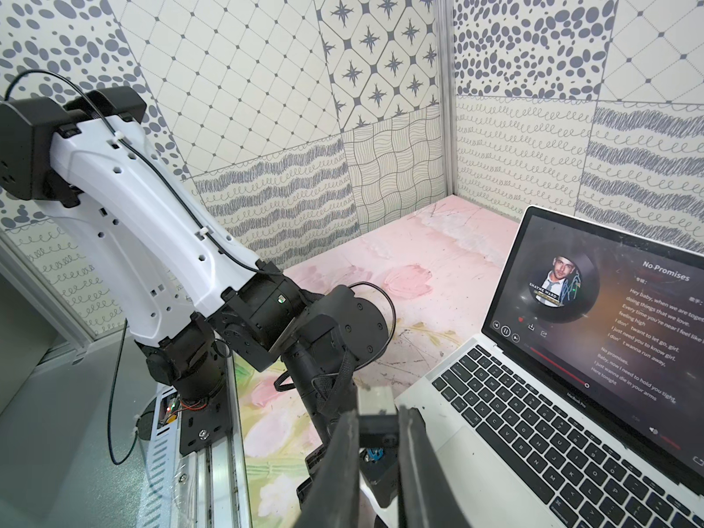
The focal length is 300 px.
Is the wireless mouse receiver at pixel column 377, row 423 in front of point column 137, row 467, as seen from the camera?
Yep
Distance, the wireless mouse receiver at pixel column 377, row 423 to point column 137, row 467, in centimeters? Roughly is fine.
Straight line: 53 cm.
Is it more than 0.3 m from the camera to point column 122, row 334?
Yep
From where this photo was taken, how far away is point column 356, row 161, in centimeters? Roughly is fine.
Around 79 cm.
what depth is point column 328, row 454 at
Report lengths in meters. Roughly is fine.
Point column 328, row 454 sits about 0.08 m away.
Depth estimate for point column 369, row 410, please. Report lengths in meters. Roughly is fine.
Its depth is about 0.09 m.
